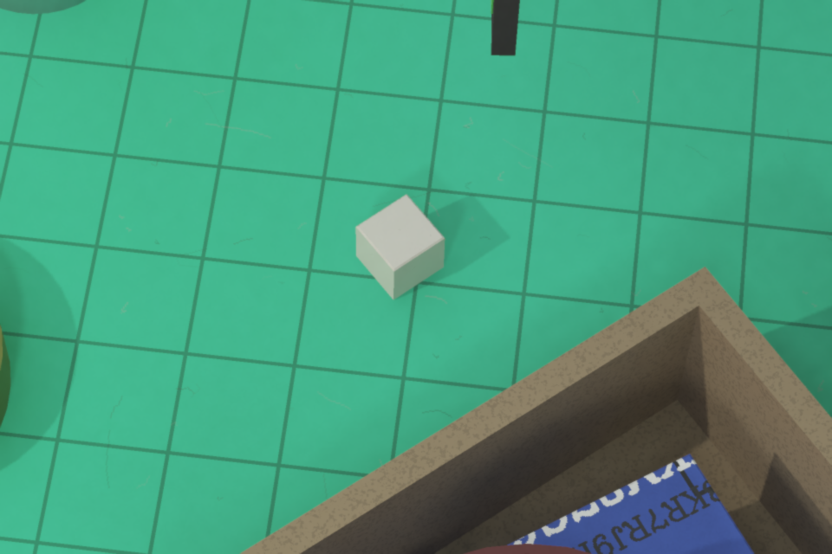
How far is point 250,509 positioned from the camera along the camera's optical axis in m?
0.935

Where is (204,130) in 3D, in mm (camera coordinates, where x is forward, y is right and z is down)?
(1009, -79, -55)

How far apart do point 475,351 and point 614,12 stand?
157 mm

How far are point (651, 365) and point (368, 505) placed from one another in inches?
4.61

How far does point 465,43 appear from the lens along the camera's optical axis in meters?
1.029

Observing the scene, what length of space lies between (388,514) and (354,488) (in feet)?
0.057

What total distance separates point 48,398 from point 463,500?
6.28 inches

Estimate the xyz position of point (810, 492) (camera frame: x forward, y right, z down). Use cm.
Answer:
(89.1, 13.1, 7.2)

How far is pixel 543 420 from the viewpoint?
2.910 feet

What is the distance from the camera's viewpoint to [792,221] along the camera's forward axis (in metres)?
0.993

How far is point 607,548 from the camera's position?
2.804 ft

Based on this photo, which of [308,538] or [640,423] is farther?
[640,423]

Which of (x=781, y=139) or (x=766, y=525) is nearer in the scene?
(x=766, y=525)

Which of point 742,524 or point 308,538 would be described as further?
point 742,524

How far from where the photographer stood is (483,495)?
909 mm

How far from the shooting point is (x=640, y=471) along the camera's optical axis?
3.087ft

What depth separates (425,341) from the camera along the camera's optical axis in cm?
96.8
